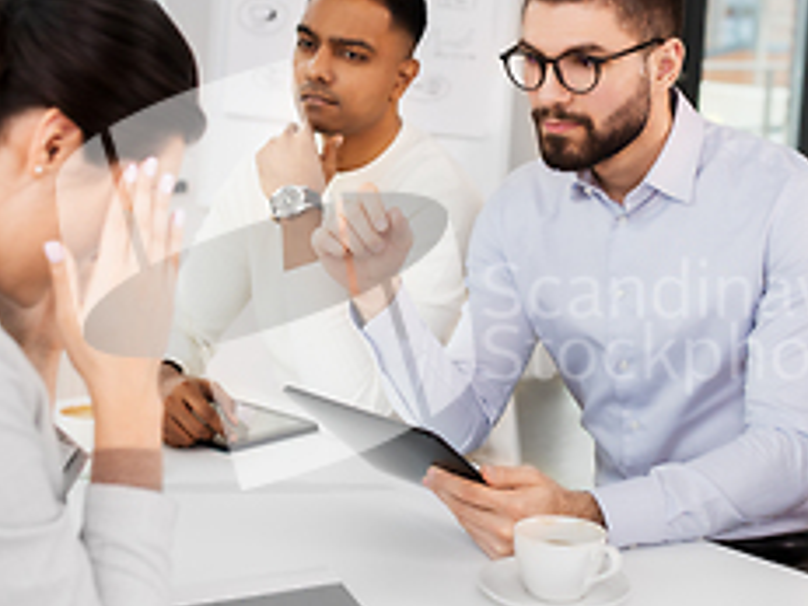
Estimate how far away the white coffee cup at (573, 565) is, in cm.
141.5
